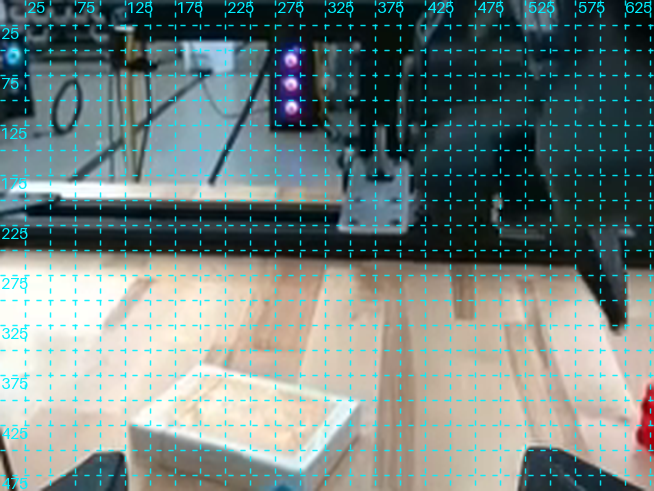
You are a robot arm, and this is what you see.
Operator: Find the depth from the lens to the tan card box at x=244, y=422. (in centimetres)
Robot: 39.7 cm
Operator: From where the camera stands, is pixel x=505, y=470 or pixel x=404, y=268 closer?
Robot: Pixel x=505, y=470
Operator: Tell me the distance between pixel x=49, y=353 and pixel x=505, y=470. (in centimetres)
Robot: 27.1 cm
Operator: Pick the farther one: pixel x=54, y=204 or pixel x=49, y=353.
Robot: Pixel x=54, y=204
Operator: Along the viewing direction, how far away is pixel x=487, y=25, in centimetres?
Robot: 55.5 cm
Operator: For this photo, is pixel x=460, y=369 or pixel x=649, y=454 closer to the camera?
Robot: Pixel x=649, y=454
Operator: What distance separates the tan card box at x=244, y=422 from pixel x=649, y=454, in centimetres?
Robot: 19.0 cm
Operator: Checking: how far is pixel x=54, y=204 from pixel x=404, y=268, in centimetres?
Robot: 30.5 cm
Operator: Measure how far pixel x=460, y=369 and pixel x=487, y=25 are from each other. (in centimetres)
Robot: 21.5 cm
